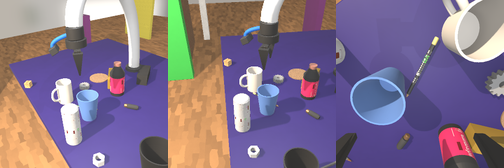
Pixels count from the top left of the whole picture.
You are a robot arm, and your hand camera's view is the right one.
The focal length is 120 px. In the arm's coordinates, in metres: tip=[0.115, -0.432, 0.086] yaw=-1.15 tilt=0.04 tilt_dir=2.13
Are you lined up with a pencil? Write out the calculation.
Pencil: at (422, 65)
Going straight down, the gripper lands at: (417, 72)
Offset right in the image ≈ 0.010 m
Offset up in the image ≈ 0.015 m
Image right, in the arm's axes = (cos(yaw), sin(yaw)) = (cos(-1.15), sin(-1.15)) = (0.408, -0.913)
Image up, in the arm's axes = (-sin(yaw), cos(yaw)) = (0.913, 0.408)
Move = offset right * image right + offset up * image up = 0.010 * (0.408, -0.913) + 0.015 * (0.913, 0.408) = (0.018, -0.003) m
Target = tip + move = (0.115, -0.432) + (0.018, -0.003) = (0.133, -0.435) m
Length of the move = sqrt(0.018^2 + (-0.003)^2) = 0.018 m
Lined up (within 0.02 m)? 0.018 < 0.02, so yes
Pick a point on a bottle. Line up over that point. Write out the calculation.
Bottle: at (459, 159)
Going straight down, the gripper lands at: (417, 72)
Offset right in the image ≈ 0.077 m
Offset up in the image ≈ -0.132 m
Image right, in the arm's axes = (cos(yaw), sin(yaw)) = (cos(-1.15), sin(-1.15)) = (0.408, -0.913)
Image up, in the arm's axes = (-sin(yaw), cos(yaw)) = (0.913, 0.408)
Move = offset right * image right + offset up * image up = 0.077 * (0.408, -0.913) + (-0.132) * (0.913, 0.408) = (-0.089, -0.124) m
Target = tip + move = (0.115, -0.432) + (-0.089, -0.124) = (0.026, -0.556) m
Length of the move = sqrt((-0.089)^2 + (-0.124)^2) = 0.153 m
Lined up before the move (within 0.02 m)? 0.153 >= 0.02, so no
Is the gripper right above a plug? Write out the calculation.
Plug: at (403, 141)
Going straight down, the gripper lands at: (417, 72)
Offset right in the image ≈ -0.034 m
Offset up in the image ≈ -0.180 m
Image right, in the arm's axes = (cos(yaw), sin(yaw)) = (cos(-1.15), sin(-1.15)) = (0.408, -0.913)
Image up, in the arm's axes = (-sin(yaw), cos(yaw)) = (0.913, 0.408)
Move = offset right * image right + offset up * image up = -0.034 * (0.408, -0.913) + (-0.180) * (0.913, 0.408) = (-0.178, -0.042) m
Target = tip + move = (0.115, -0.432) + (-0.178, -0.042) = (-0.063, -0.474) m
Length of the move = sqrt((-0.178)^2 + (-0.042)^2) = 0.183 m
Lined up (within 0.02 m)? 0.183 >= 0.02, so no
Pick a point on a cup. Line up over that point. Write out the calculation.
Cup: at (380, 97)
Going straight down, the gripper lands at: (417, 72)
Offset right in the image ≈ -0.073 m
Offset up in the image ≈ -0.042 m
Image right, in the arm's axes = (cos(yaw), sin(yaw)) = (cos(-1.15), sin(-1.15)) = (0.408, -0.913)
Image up, in the arm's axes = (-sin(yaw), cos(yaw)) = (0.913, 0.408)
Move = offset right * image right + offset up * image up = -0.073 * (0.408, -0.913) + (-0.042) * (0.913, 0.408) = (-0.068, 0.050) m
Target = tip + move = (0.115, -0.432) + (-0.068, 0.050) = (0.047, -0.382) m
Length of the move = sqrt((-0.068)^2 + 0.050^2) = 0.084 m
Lined up before the move (within 0.02 m)? 0.084 >= 0.02, so no
